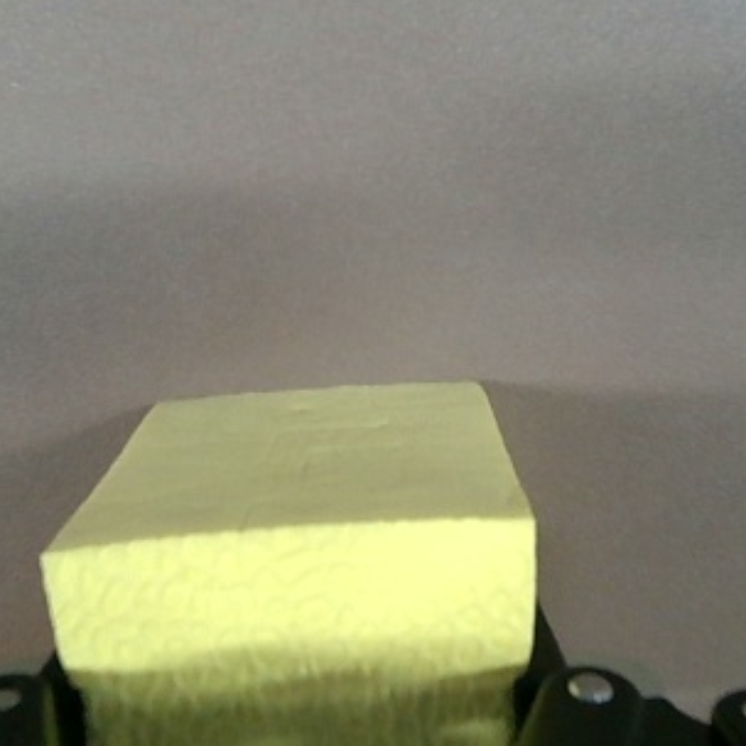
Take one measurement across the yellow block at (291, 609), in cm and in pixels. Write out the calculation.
Real size ≈ 5.9 cm
Endpoints: (50, 609), (533, 609)
Size in the image = 533 − 50 = 483 px
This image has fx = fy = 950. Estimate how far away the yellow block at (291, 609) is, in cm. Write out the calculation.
Depth = focal length × real size ÷ size in the image = 950 × 5.9 ÷ 483 = 11.6 cm
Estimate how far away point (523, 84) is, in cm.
16.4
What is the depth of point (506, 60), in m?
0.163
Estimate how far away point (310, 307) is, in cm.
17.1
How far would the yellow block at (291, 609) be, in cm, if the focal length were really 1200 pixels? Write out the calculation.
Depth = focal length × real size ÷ size in the image = 1200 × 5.9 ÷ 483 = 14.7 cm
